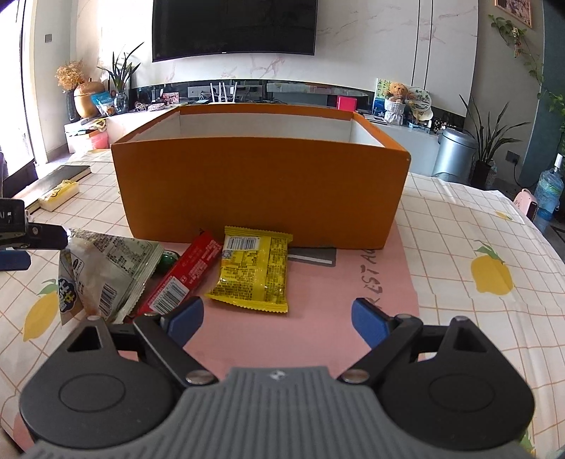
### please estimate depth for the surface at (236, 89)
1: 446 centimetres
2: 270 centimetres
3: 163 centimetres
3: 163 centimetres

### How far away does the surface at (201, 210) sit from the point where this was shot?
1: 14 centimetres
2: 8 centimetres
3: 45 centimetres
4: 25 centimetres
4: 25 centimetres

### the depth at the surface at (436, 152)?
1: 145 centimetres
2: 220 centimetres
3: 334 centimetres
4: 507 centimetres
1: 145 centimetres

### Relative to the camera, is the surface at (137, 179) nearer than the surface at (130, 258)?
1: Yes
2: No
2: No

